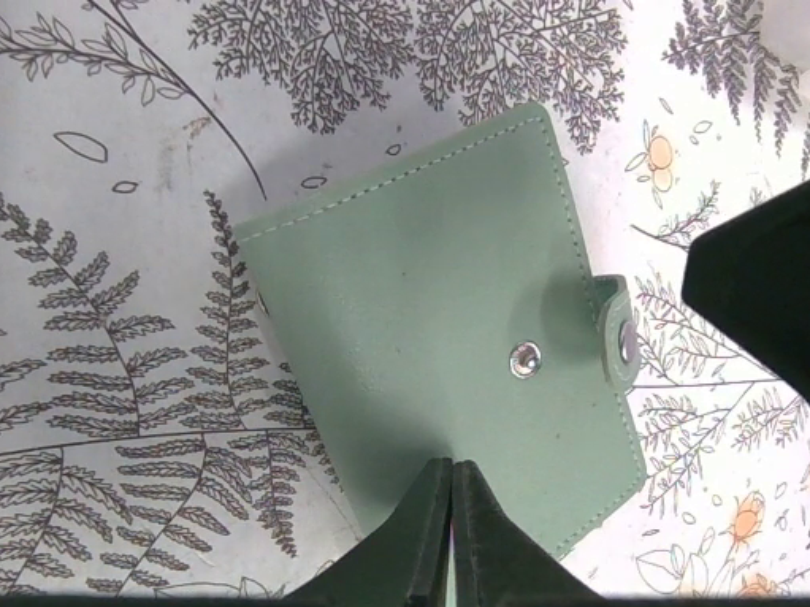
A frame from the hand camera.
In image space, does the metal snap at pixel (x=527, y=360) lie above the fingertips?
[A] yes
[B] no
A
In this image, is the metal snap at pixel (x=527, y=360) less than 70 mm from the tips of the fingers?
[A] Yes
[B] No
A
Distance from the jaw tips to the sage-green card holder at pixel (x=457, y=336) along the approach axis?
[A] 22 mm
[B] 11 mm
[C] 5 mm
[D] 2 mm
A
